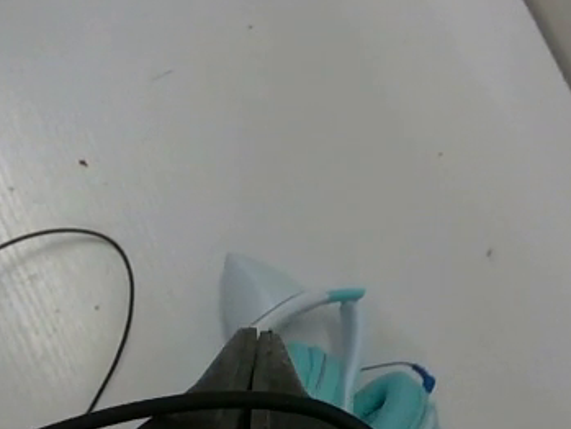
(1) What's the z-distance of the surface at (85, 275) from the camera?
Solution: 38.4 cm
(2) is the surface at (560, 136) nearer to camera compared to the surface at (444, 339)
Reply YES or NO.
Solution: NO
(3) For the surface at (112, 45) and the surface at (246, 323), whose distance to the camera is larger?
Solution: the surface at (112, 45)
(4) Tell me if the surface at (434, 326) is beyond 20 cm from the camera. Reply YES or NO.
Solution: YES
(5) Check whether the distance from the camera to the surface at (509, 287) is below 30 cm. Reply YES or NO.
Solution: NO
(6) In three-dimensional space, how far apart are the surface at (560, 136) and the surface at (112, 45)?
Solution: 35.1 cm
